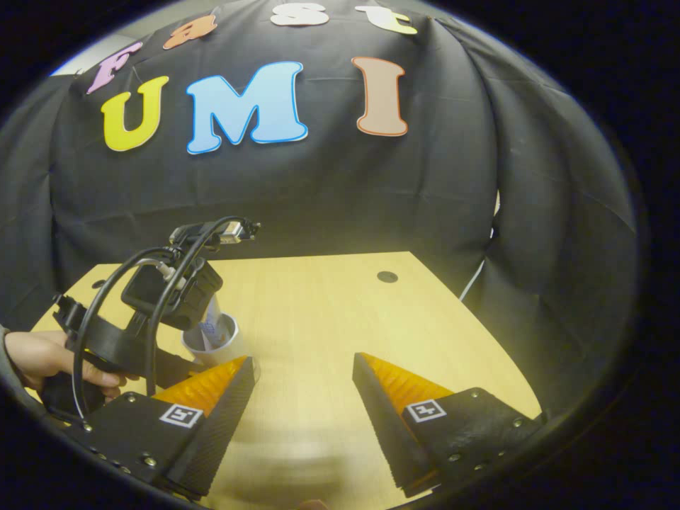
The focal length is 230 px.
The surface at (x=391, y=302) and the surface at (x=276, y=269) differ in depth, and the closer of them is the surface at (x=391, y=302).
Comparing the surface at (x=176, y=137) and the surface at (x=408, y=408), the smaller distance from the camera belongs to the surface at (x=408, y=408).
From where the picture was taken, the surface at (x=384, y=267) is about 616 mm away.
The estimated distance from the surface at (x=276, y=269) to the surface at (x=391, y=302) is 302 mm.
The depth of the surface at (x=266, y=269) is 565 mm.
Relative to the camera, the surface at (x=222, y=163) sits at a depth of 504 mm.
